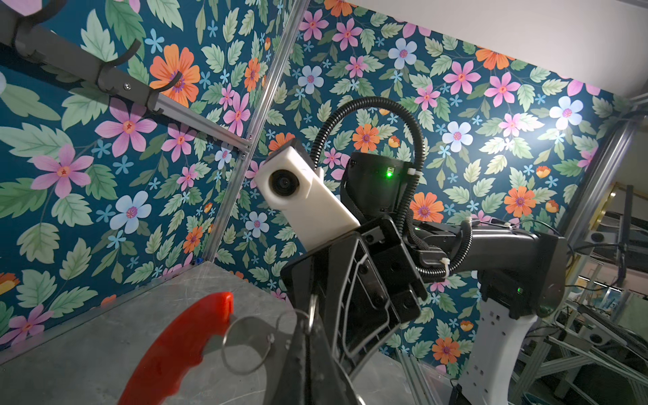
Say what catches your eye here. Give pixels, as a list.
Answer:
- larger ring (245, 345)

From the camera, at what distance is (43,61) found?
0.773ft

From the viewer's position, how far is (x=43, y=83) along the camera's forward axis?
275 millimetres

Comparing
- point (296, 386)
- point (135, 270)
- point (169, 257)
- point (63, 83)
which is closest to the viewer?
point (296, 386)

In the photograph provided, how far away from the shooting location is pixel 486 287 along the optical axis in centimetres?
42.6

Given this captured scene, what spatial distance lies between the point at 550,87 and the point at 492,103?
159mm

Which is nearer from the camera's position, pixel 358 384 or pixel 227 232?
pixel 358 384

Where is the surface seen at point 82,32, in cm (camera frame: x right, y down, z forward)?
(-29.0, -20.7, 28.8)

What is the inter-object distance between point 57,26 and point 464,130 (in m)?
0.898

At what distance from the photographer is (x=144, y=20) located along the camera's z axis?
348 millimetres

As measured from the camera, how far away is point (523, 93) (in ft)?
2.243

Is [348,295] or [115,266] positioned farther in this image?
[115,266]

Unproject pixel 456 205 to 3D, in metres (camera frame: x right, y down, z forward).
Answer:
(0.469, 0.000, 0.726)

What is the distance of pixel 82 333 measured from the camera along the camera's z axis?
1.267ft

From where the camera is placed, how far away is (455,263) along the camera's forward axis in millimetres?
260

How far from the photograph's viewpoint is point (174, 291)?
1.892 ft

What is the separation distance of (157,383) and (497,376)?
536 mm

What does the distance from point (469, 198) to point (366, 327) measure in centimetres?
74.7
